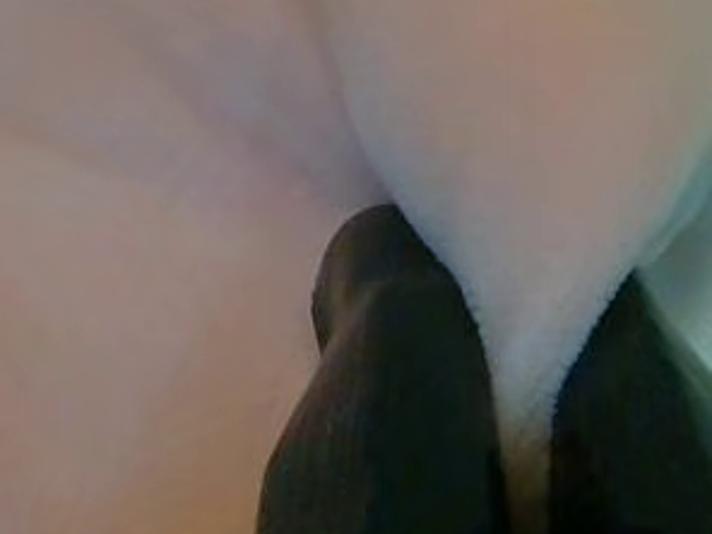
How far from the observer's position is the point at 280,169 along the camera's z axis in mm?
101

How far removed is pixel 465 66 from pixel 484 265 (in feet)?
0.062

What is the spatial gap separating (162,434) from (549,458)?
4.4cm

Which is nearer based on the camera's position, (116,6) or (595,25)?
(595,25)

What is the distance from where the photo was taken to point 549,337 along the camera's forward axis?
6.7 centimetres

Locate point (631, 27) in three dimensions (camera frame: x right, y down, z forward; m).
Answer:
(0.023, -0.020, 0.080)

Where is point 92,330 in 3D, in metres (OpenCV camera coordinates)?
(-0.027, 0.006, 0.101)

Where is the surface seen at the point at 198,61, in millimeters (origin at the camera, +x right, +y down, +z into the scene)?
(-17, -22, 103)

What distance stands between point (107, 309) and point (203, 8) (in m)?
0.033

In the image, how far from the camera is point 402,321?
0.068m

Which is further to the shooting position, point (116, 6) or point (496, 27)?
point (116, 6)

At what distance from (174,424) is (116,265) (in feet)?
0.061

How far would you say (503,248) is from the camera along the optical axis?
0.071 m

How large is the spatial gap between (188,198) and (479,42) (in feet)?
0.128

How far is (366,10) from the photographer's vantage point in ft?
0.292

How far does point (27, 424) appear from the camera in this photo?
98 millimetres

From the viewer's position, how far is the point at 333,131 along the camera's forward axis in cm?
9.5

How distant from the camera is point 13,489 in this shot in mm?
95

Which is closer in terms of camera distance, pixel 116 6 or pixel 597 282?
pixel 597 282

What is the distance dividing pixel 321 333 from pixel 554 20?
1.26 inches

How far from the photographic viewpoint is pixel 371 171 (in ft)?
0.299
